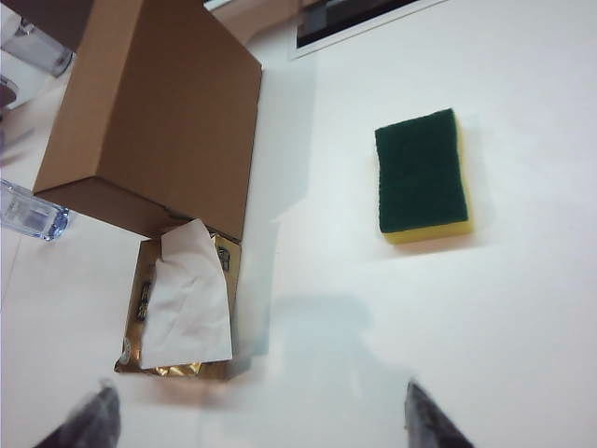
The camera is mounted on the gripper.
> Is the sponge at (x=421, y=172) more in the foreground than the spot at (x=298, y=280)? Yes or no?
Yes.
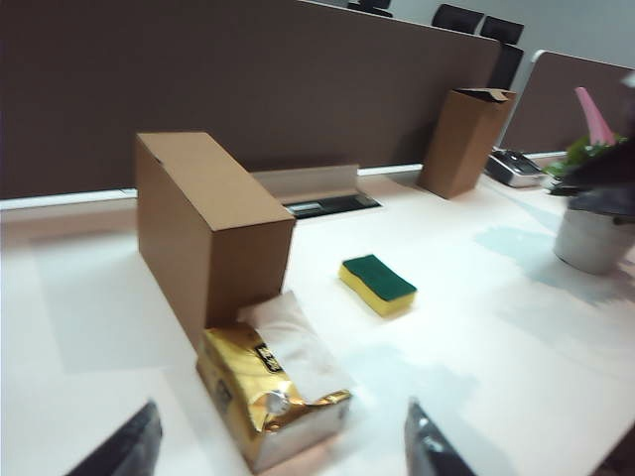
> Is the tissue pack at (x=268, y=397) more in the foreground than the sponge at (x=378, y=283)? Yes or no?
Yes.
